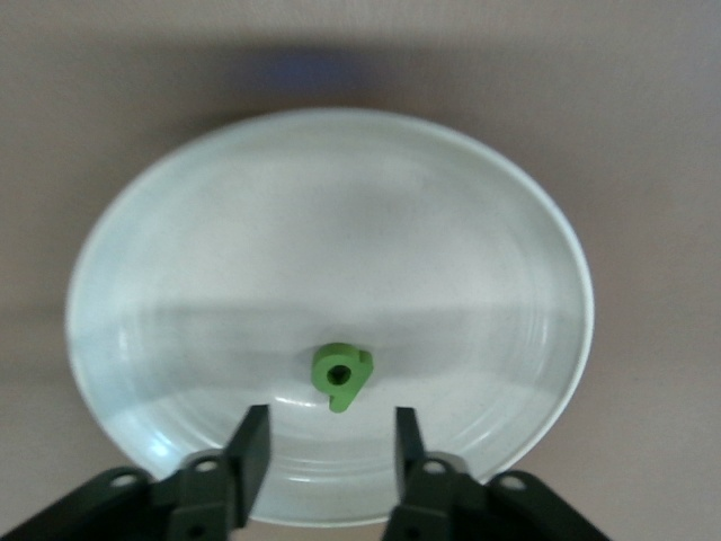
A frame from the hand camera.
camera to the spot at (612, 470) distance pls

25.2 cm.

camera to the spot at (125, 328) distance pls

16.6 cm.

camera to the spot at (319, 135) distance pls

13.8 cm.

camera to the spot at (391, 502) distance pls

21.9 cm.

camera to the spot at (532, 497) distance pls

10.2 cm.

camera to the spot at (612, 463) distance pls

24.9 cm.

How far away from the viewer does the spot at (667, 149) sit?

16.3 cm.

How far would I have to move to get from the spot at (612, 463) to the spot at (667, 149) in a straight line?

18.1 cm.

